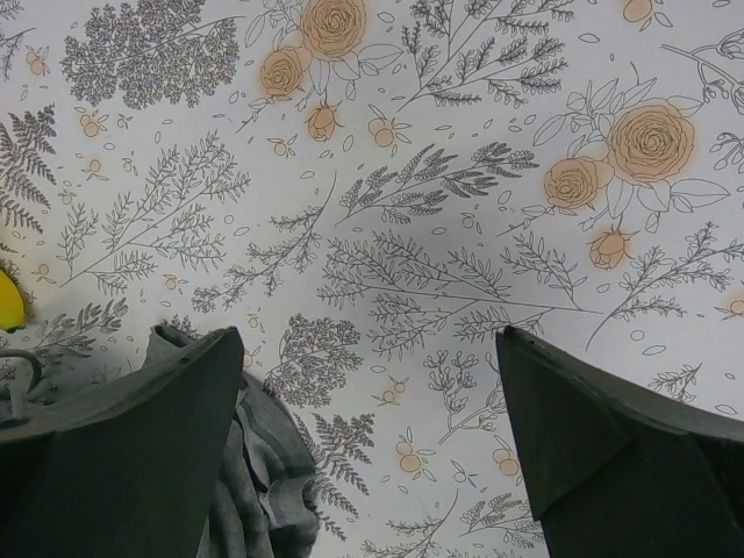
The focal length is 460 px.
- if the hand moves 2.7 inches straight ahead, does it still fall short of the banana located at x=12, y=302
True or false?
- true
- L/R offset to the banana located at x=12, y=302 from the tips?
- The side-to-side move that centers the gripper on the banana located at x=12, y=302 is 10.0 inches to the left.
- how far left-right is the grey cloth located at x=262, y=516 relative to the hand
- The lateral move that lines the hand up with the grey cloth located at x=262, y=516 is 2.6 inches to the left.
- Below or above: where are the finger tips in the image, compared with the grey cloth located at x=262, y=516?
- The finger tips appear above the grey cloth located at x=262, y=516 in the image.
